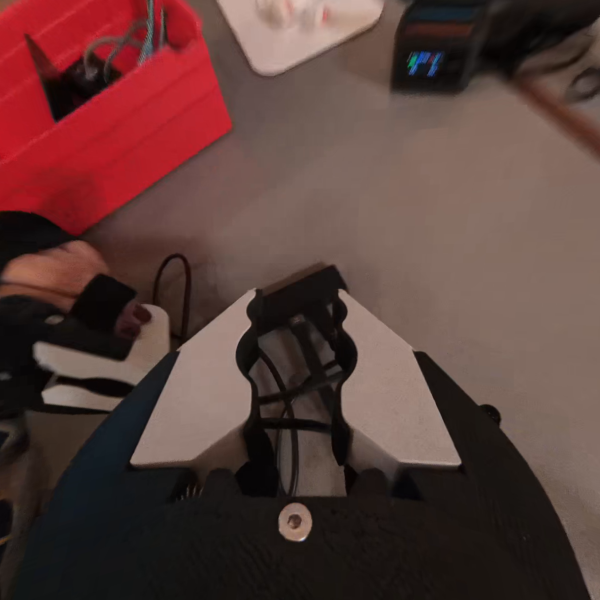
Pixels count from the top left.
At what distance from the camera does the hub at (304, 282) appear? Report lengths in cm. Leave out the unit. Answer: 25.7
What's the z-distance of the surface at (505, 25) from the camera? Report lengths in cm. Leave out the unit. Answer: 32.4
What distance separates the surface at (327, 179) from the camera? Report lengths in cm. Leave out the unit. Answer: 30.9
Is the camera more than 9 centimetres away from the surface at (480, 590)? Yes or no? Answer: no
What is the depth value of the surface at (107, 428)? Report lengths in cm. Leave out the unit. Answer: 6.8
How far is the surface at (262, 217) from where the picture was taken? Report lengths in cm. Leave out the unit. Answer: 30.9
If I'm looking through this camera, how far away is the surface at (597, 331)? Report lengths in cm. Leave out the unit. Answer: 21.9
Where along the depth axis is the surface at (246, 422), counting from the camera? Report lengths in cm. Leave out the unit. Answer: 7.0
